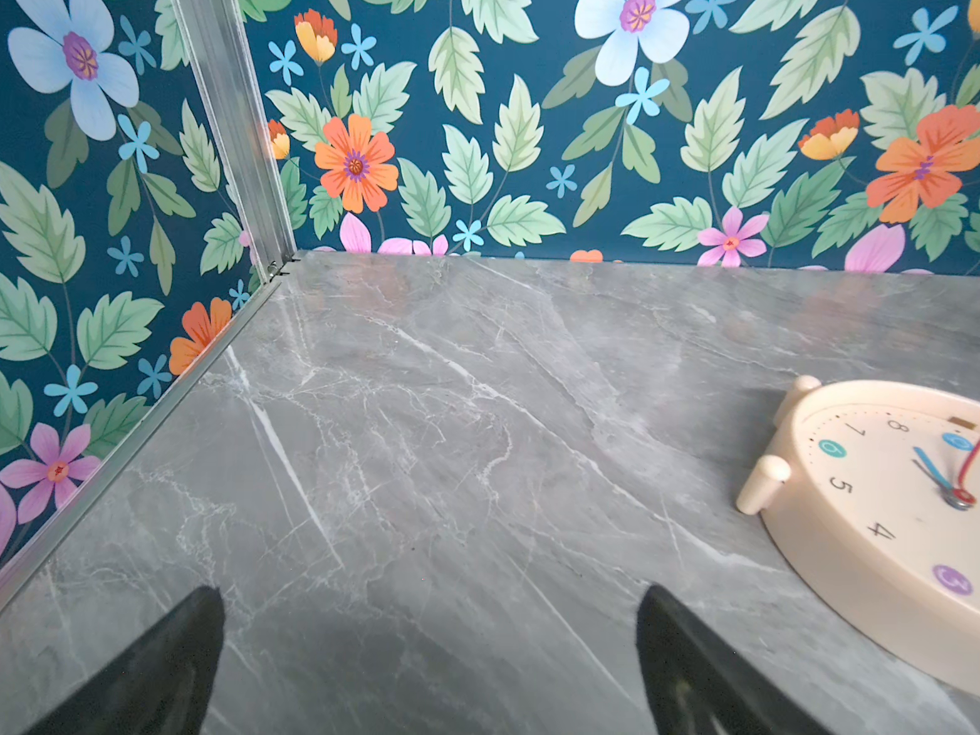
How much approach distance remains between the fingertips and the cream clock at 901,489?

0.076 m

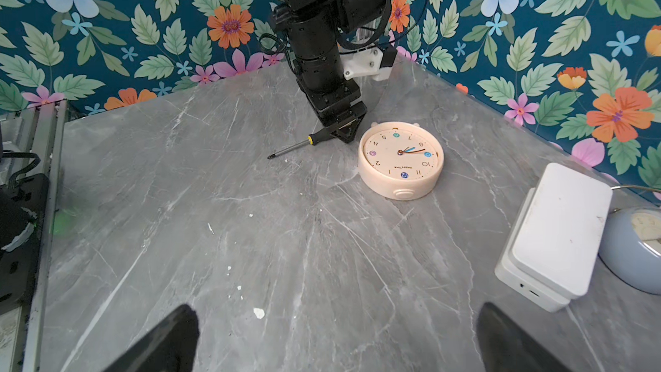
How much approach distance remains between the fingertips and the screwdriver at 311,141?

0.372 m

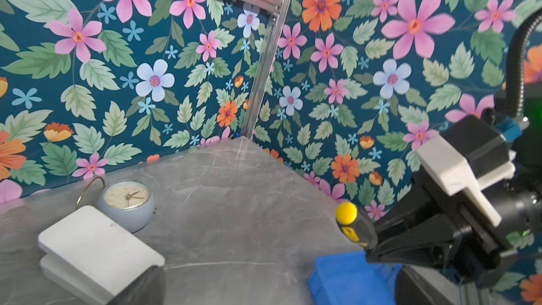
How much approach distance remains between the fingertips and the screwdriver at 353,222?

0.092 m

